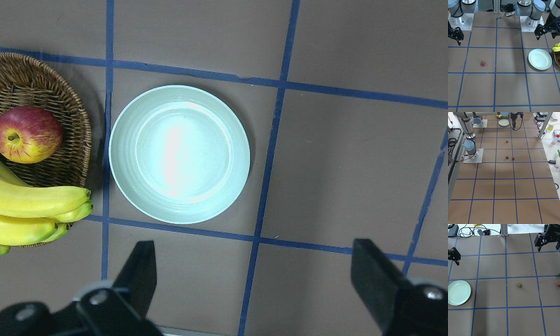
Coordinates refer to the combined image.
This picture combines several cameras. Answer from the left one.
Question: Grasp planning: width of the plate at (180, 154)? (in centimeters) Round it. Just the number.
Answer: 20

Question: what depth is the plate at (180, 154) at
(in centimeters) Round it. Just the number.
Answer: 47

